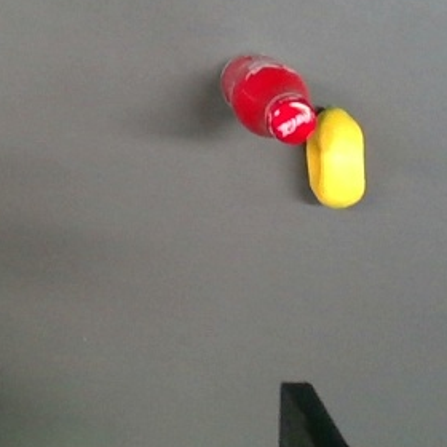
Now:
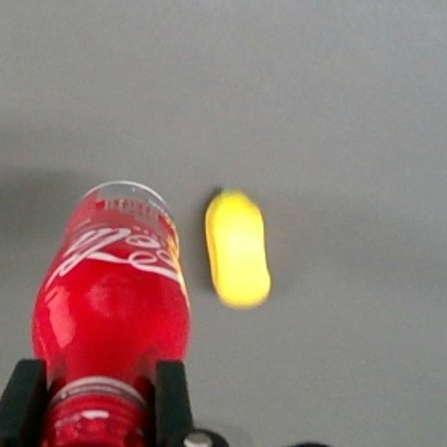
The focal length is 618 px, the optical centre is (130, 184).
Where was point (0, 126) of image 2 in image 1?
[136, 42]
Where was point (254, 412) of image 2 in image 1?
[333, 317]
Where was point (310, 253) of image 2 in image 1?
[395, 170]
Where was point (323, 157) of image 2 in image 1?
[413, 83]
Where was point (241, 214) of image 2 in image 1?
[344, 125]
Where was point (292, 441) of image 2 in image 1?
[365, 346]
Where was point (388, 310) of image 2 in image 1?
out of view
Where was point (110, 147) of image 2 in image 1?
[230, 65]
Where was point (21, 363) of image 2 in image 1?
on the gripper
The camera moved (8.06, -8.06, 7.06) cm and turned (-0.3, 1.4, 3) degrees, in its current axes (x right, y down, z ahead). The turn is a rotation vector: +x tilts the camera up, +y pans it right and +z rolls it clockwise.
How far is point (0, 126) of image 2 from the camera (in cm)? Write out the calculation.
Same point in image 1: (136, 42)
Lens distortion: small
Corrected for the turn = (136, 42) rotated by (0.3, -1.4, -3) degrees = (113, 39)
Parallax in x = 113 - 0 = 113 px
Pixels from centre = 113 - 130 = -17 px
Depth = (focal length · move right - pixels from centre · move ahead) / parallax = (618 · 8.06 - (-17) · 7.06) / 113 = (4981.08 - (-120.02)) / 113 = 5101.1 / 113 = 45.1 cm
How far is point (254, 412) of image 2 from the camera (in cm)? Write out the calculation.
Same point in image 1: (333, 317)
Lens distortion: small
Corrected for the turn = (333, 317) rotated by (0.3, -1.4, -3) degrees = (323, 302)
Parallax in y = 302 - 412 = -110 px
Pixels from centre = 302 - 184 = 118 px
Depth = (focal length · move down - pixels from centre · move ahead) / parallax = (618 · (-8.06) - 118 · 7.06) / (-110) = (-4981.08 - 833.08) / (-110) = -5814.16 / (-110) = 52.9 cm
